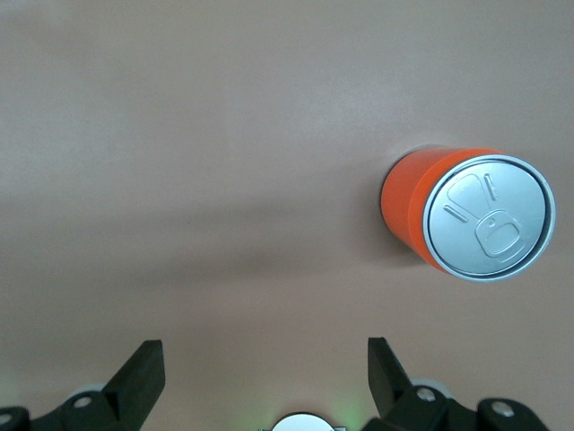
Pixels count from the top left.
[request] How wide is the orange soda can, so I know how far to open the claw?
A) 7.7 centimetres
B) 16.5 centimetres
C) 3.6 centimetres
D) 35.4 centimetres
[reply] B
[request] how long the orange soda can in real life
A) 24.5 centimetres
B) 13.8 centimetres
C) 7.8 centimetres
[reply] A
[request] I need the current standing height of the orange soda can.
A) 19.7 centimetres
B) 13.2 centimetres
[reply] A
